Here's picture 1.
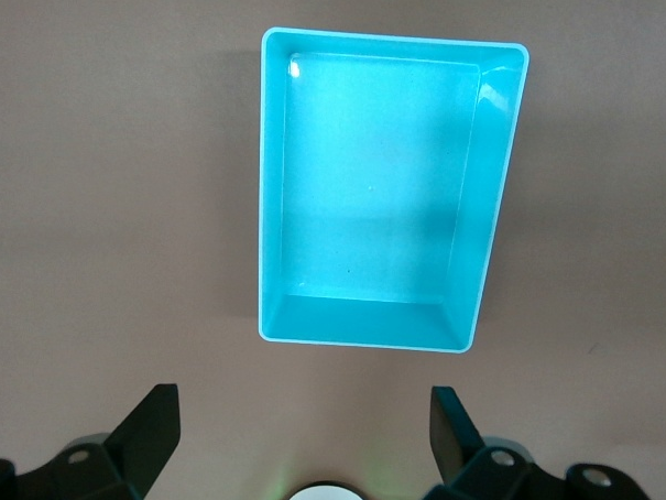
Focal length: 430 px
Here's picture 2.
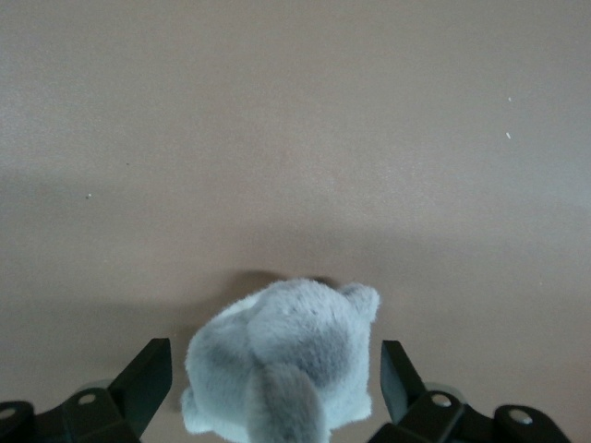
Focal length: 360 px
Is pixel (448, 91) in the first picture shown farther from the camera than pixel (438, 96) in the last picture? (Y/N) Y.
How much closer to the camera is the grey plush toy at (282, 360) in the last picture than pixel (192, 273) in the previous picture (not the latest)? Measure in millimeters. 425mm.
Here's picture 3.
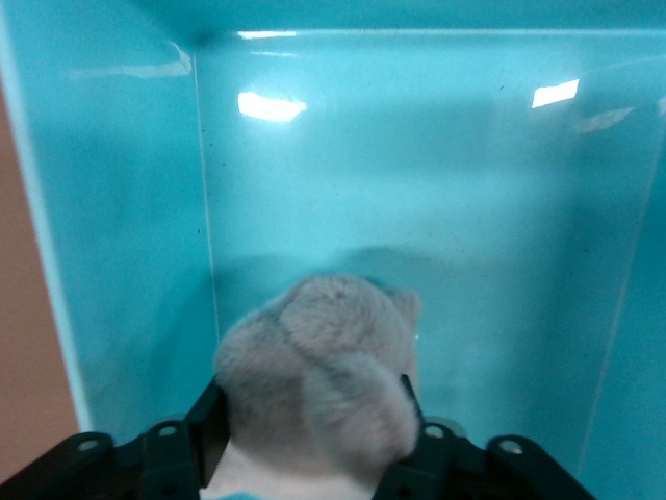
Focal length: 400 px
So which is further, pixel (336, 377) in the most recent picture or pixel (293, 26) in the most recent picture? Pixel (293, 26) in the most recent picture.
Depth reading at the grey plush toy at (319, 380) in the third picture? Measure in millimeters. 126mm.
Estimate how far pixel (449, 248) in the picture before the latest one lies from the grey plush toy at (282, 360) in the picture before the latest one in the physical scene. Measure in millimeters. 153mm.
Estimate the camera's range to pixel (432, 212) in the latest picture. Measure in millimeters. 203mm.
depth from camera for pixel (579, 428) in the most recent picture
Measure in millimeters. 239mm.
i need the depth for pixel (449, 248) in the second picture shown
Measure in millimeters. 242mm.
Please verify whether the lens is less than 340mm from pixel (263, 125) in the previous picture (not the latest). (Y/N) Y.
